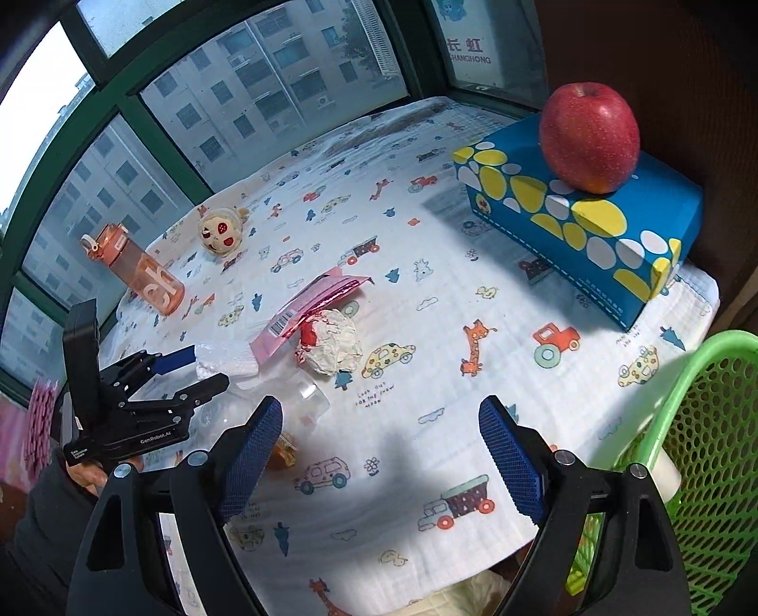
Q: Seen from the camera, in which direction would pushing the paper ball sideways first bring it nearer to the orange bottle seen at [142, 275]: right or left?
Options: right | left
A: left
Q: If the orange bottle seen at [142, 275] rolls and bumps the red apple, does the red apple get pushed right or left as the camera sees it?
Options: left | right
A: right
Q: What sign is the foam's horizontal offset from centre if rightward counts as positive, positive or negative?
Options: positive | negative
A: negative
